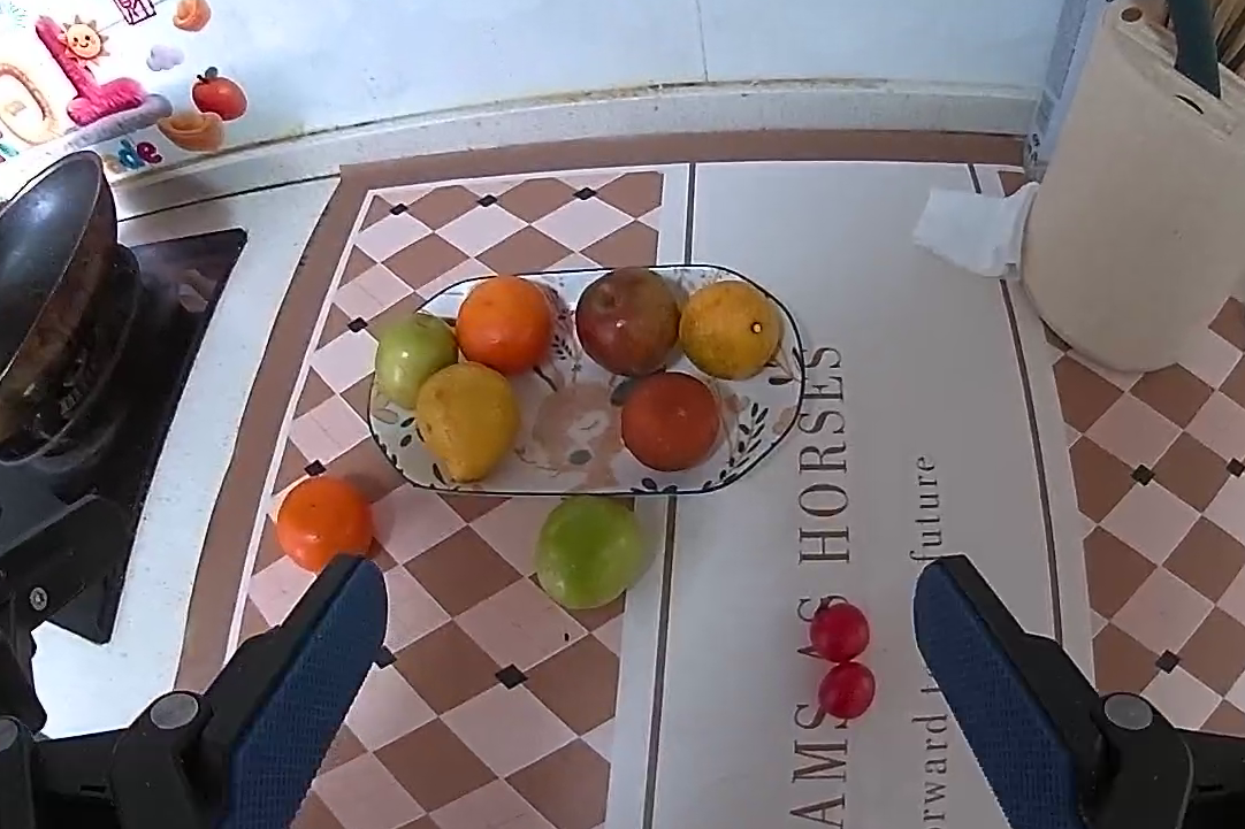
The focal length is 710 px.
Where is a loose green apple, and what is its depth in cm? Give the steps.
Position in the image: (590, 552)
Edge pixels: (547, 592), (632, 507)
Size in pixels = √((632 - 547)² + (592 - 507)²) = 120 px
Actual size ≈ 6.4 cm
Distance = focal length × actual size / size in pixels = 710 × 6.4 / 120 = 37.9 cm
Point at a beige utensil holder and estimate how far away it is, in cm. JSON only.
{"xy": [1165, 230], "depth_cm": 30.7}
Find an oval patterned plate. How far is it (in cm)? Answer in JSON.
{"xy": [774, 431], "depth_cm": 39.9}
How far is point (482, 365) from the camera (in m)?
0.412
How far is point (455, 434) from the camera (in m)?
0.389
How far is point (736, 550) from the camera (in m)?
0.391
